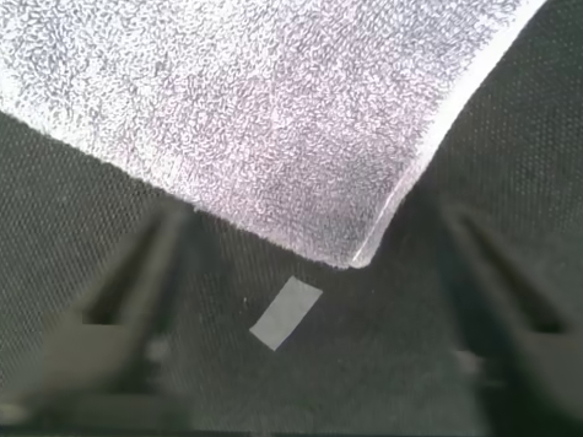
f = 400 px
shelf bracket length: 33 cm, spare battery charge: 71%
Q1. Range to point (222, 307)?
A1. About 14.3 centimeters

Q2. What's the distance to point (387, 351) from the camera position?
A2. About 16.0 centimeters

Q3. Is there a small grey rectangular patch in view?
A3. Yes, there's a small grey rectangle near the bottom middle.

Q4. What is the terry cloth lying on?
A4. A dark, textured surface

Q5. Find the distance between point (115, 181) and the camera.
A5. About 12.1 centimeters

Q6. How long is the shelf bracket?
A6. 33 cm

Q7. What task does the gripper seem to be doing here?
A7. Probably handling or folding a towel

